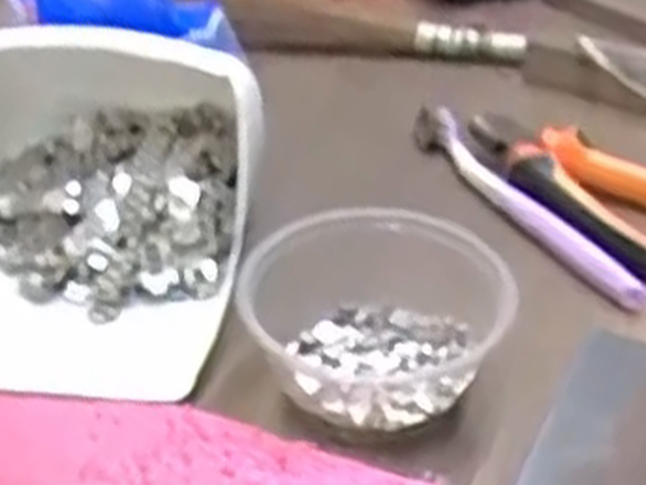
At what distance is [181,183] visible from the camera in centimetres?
54.1

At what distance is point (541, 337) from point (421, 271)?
6.9 cm

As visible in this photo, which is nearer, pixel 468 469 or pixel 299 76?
pixel 468 469

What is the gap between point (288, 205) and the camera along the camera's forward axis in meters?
0.643

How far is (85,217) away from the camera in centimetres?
53.4

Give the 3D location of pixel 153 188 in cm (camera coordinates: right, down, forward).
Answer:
(-7.8, -2.4, 54.1)

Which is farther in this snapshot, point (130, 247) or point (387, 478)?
point (130, 247)

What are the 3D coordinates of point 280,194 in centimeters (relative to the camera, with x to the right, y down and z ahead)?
(-2.3, -2.6, 64.5)

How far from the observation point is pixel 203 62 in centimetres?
53.6

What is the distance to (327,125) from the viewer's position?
676mm

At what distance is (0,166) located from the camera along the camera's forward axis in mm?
585

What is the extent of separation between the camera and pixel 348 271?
50.8 cm

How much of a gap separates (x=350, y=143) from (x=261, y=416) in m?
0.241

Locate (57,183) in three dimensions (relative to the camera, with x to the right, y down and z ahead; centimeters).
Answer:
(-12.3, -2.7, 54.7)

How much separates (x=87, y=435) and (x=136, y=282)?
0.087 meters

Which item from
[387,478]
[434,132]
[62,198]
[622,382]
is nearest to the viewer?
[387,478]

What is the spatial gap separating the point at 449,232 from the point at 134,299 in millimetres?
142

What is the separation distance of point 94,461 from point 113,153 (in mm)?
167

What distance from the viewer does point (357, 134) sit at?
2.226ft

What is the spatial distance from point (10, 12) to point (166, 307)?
10.33 inches

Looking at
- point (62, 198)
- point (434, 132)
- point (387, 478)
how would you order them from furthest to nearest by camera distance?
point (434, 132), point (62, 198), point (387, 478)

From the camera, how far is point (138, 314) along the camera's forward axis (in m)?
0.517

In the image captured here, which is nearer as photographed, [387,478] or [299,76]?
[387,478]
